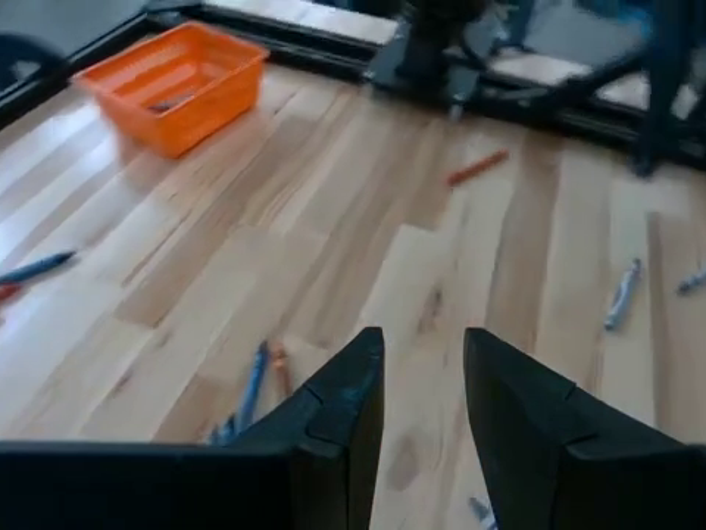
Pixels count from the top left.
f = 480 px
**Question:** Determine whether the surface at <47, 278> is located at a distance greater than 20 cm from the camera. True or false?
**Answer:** true

